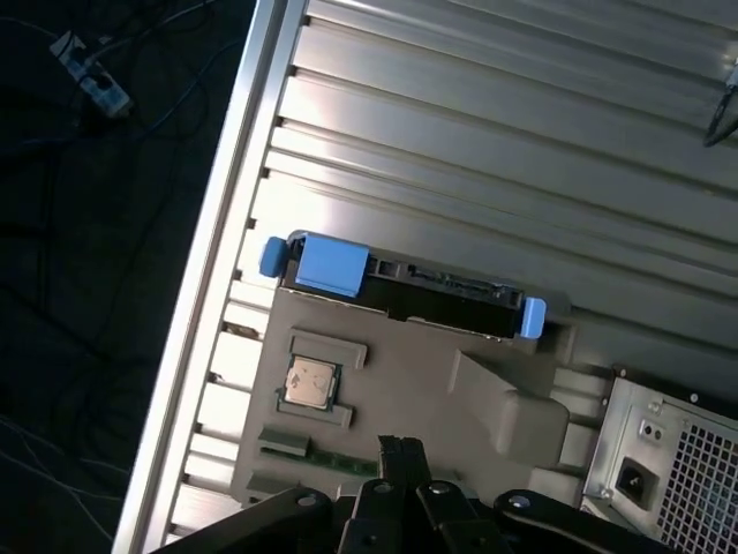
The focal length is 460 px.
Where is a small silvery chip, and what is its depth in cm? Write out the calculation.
Position in the image: (311, 380)
Edge pixels: (286, 377), (332, 389)
Size in the image = sqrt((332 - 286)^2 + (389 - 377)^2) = 48 px
Actual size ≈ 3.4 cm
Distance from the camera = focal length * actual size / size in the image = 460 * 3.4 / 48 = 32.6 cm
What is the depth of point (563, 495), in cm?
35.0
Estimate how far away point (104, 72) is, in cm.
111.4
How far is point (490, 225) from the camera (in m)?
0.35
